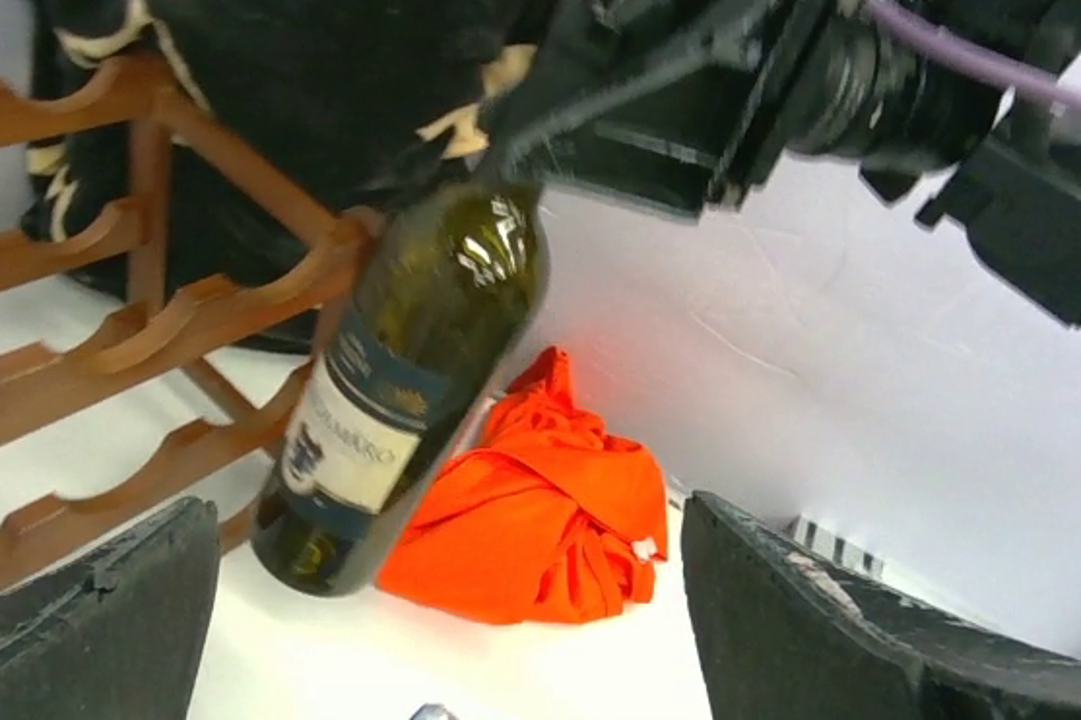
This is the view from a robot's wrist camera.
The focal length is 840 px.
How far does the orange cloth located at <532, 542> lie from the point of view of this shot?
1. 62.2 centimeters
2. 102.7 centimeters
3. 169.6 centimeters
1
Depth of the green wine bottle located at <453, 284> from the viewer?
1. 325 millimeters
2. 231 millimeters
1
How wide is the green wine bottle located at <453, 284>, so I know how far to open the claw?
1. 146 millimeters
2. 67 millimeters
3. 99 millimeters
2
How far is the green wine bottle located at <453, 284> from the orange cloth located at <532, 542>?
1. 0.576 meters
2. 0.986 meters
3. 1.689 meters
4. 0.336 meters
4
